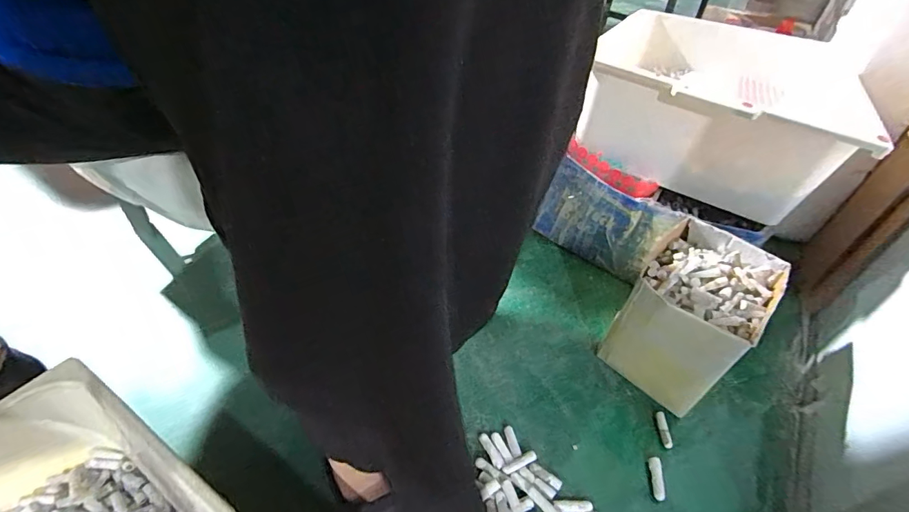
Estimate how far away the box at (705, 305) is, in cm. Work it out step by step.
Edge pixels: (740, 238), (648, 396)
Real size: about 19.0 cm
Size in pixels = sqrt((740 - 648)^2 + (396 - 238)^2) = 183 px
Focal length: about 430 px
Distance = focal length * real size / size in pixels = 430 * 19.0 / 183 = 44.6 cm
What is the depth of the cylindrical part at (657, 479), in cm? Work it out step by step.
Edge pixels: (653, 456), (659, 502)
Real size: about 4.2 cm
Size in pixels = sqrt((659 - 653)^2 + (502 - 456)^2) = 46 px
Distance = focal length * real size / size in pixels = 430 * 4.2 / 46 = 39.3 cm
